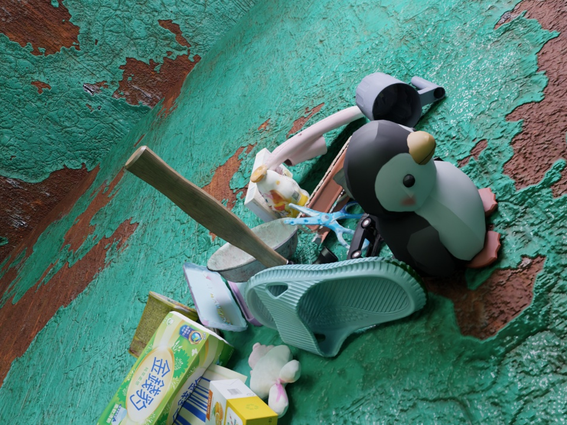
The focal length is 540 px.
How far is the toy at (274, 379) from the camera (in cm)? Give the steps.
Edge pixels: (279, 345), (279, 417)
Actual size parallel to the image plane ≈ 9.3 cm
Size in the image = 417 - 345 = 72 px
Depth = focal length * actual size / size in the image = 540 * 9.3 / 72 = 69.8 cm
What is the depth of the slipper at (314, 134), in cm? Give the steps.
Edge pixels: (267, 168), (362, 113)
Actual size parallel to the image plane ≈ 19.8 cm
Size in the image = sqrt((362 - 267)^2 + (168 - 113)^2) = 110 px
Depth = focal length * actual size / size in the image = 540 * 19.8 / 110 = 97.2 cm
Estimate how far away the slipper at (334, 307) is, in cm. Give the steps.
Edge pixels: (250, 310), (426, 293)
Actual size parallel to the image plane ≈ 21.2 cm
Size in the image = sqrt((426 - 250)^2 + (310 - 293)^2) = 177 px
Depth = focal length * actual size / size in the image = 540 * 21.2 / 177 = 64.7 cm
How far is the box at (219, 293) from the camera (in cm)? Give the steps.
Edge pixels: (184, 263), (259, 324)
Actual size parallel to the image plane ≈ 15.9 cm
Size in the image = sqrt((259 - 184)^2 + (324 - 263)^2) = 97 px
Depth = focal length * actual size / size in the image = 540 * 15.9 / 97 = 88.5 cm
